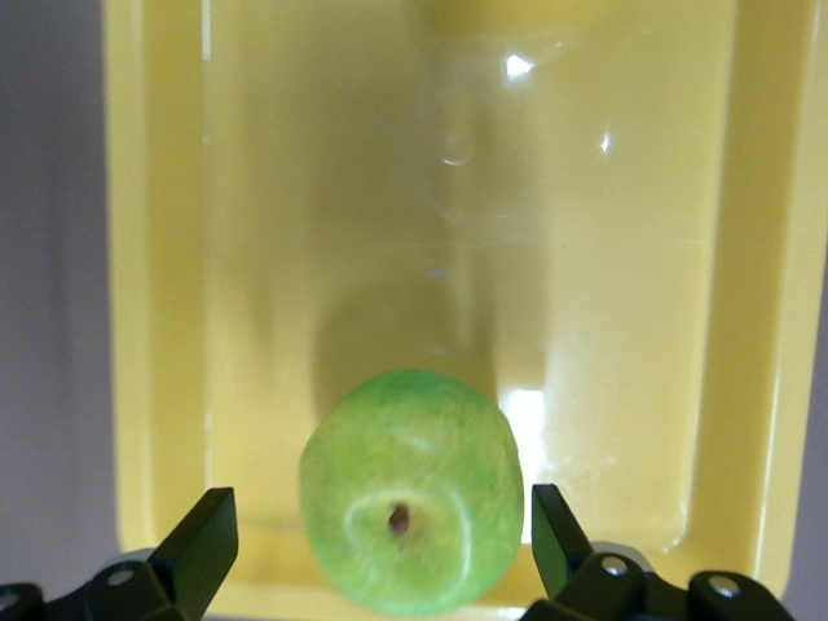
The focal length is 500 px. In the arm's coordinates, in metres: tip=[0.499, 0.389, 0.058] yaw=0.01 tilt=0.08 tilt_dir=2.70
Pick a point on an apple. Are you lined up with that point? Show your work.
Apple: pixel (412, 481)
Where the gripper would land: (384, 494)
Offset right in the picture ~ 0.011 m
Offset up in the picture ~ 0.013 m
Picture right, in the arm's axes = (cos(yaw), sin(yaw)) = (cos(0.01), sin(0.01)) = (1.000, 0.010)
Picture up, in the arm's axes = (-sin(yaw), cos(yaw)) = (-0.010, 1.000)
Move = offset right * picture right + offset up * picture up = 0.011 * (1.000, 0.010) + 0.013 * (-0.010, 1.000) = (0.011, 0.013) m
New position = tip + move = (0.499, 0.389) + (0.011, 0.013) = (0.510, 0.402) m
Length of the move = sqrt(0.011**2 + 0.013**2) = 0.017 m
Lined up (within 0.02 m)? 0.017 < 0.02, so yes
